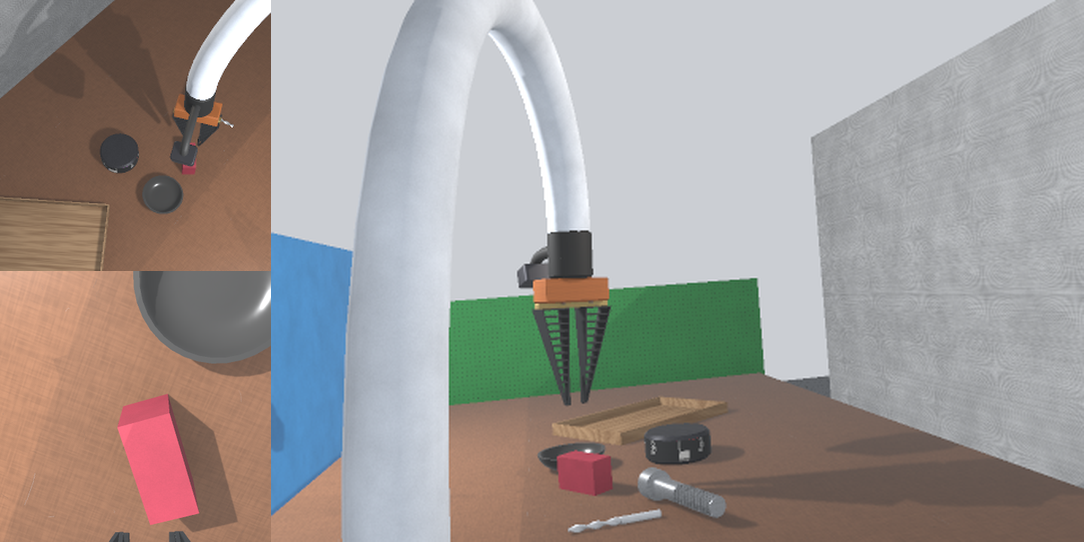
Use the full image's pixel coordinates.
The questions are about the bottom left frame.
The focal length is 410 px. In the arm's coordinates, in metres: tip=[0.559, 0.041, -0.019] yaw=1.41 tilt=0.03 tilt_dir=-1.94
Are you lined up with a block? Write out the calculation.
Block: pixel (158, 459)
Where the gripper would land: (151, 470)
Error right in the picture ≈ 0.004 m
Error up in the picture ≈ 0.006 m
Picture right, in the arm's axes = (cos(yaw), sin(yaw)) = (cos(1.41), sin(1.41)) = (0.160, 0.987)
Picture up, in the arm's axes = (-sin(yaw), cos(yaw)) = (-0.987, 0.160)
Move = error right * picture right + error up * picture up = 0.004 * (0.160, 0.987) + 0.006 * (-0.987, 0.160) = (-0.005, 0.005) m
Goal = tip + move = (0.559, 0.041) + (-0.005, 0.005) = (0.554, 0.046) m
Length of the move = sqrt((-0.005)^2 + 0.005^2) = 0.007 m
Lined up (within 0.02 m)? 0.007 < 0.02, so yes
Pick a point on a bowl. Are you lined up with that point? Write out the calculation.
Bowl: pixel (219, 310)
Where the gripper would land: (151, 470)
Error right in the picture ≈ 0.038 m
Error up in the picture ≈ 0.078 m
Picture right, in the arm's axes = (cos(yaw), sin(yaw)) = (cos(1.41), sin(1.41)) = (0.160, 0.987)
Picture up, in the arm's axes = (-sin(yaw), cos(yaw)) = (-0.987, 0.160)
Move = error right * picture right + error up * picture up = 0.038 * (0.160, 0.987) + 0.078 * (-0.987, 0.160) = (-0.071, 0.050) m
Goal = tip + move = (0.559, 0.041) + (-0.071, 0.050) = (0.488, 0.091) m
Length of the move = sqrt((-0.071)^2 + 0.050^2) = 0.087 m
Lined up (within 0.02 m)? 0.087 >= 0.02, so no
